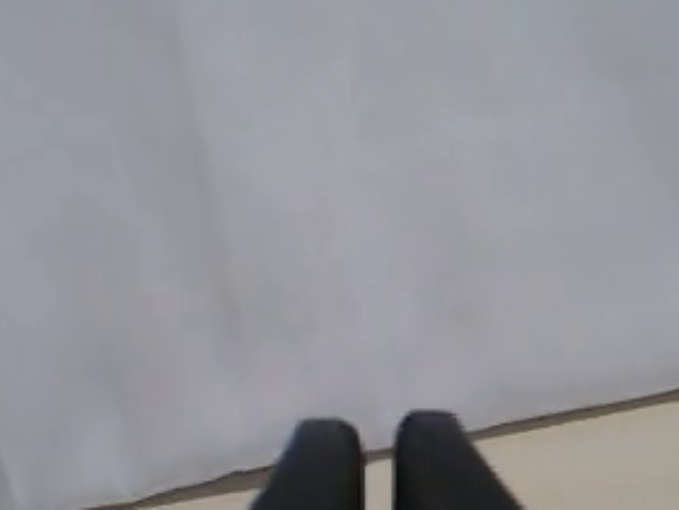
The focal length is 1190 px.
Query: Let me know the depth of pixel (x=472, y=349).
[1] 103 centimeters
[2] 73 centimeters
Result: 2
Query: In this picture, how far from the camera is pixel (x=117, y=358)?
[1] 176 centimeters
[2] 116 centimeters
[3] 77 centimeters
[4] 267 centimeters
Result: 3
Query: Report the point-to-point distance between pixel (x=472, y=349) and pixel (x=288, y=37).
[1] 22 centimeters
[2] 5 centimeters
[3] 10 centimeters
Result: 1
